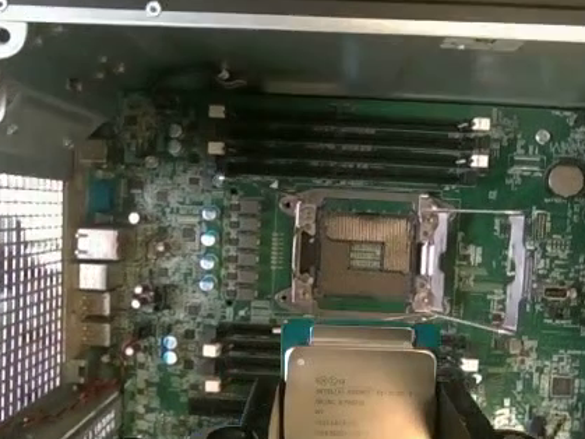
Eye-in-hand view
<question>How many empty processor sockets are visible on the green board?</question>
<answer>There is one empty processor socket.</answer>
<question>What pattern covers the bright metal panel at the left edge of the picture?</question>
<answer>A grid of small holes</answer>
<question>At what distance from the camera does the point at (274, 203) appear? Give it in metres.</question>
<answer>0.329 m</answer>
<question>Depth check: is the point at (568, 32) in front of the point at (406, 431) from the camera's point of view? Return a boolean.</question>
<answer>false</answer>
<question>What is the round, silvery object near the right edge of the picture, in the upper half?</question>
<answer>It is a coin cell battery.</answer>
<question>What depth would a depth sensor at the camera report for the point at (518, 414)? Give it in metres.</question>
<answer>0.320 m</answer>
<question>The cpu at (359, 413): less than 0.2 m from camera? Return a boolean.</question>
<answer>true</answer>
